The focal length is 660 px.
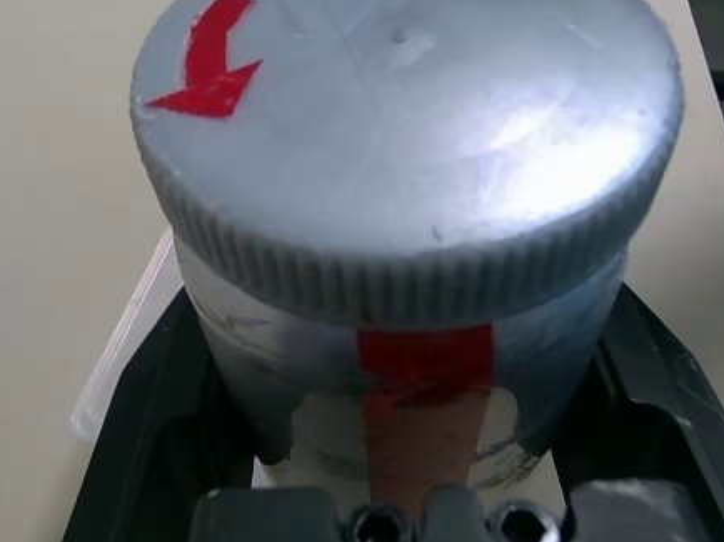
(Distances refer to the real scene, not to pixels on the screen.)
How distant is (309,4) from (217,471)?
59 mm

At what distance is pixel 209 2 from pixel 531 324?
4.9 centimetres

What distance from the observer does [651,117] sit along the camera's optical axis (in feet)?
0.198

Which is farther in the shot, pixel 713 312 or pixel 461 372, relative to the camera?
pixel 713 312

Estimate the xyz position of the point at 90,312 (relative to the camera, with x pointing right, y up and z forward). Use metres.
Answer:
(-0.116, -0.018, 0.281)

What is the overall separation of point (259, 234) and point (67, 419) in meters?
0.227

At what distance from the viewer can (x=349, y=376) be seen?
0.223 ft

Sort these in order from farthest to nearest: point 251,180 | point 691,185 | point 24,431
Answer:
point 691,185 > point 24,431 > point 251,180

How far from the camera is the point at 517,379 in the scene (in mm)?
73

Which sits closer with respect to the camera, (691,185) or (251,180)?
(251,180)

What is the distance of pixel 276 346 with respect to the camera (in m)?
0.068

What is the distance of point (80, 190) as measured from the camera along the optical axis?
1.070 feet

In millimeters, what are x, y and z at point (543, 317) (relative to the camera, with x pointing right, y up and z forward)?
(18, -5, 66)

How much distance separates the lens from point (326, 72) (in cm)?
6.5

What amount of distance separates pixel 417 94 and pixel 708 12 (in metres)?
1.995

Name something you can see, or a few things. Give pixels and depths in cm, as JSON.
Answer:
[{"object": "round grey cap", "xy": [411, 144], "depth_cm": 5.9}]

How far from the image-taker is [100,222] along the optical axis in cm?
31.3

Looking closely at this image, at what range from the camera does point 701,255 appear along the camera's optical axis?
1.032ft
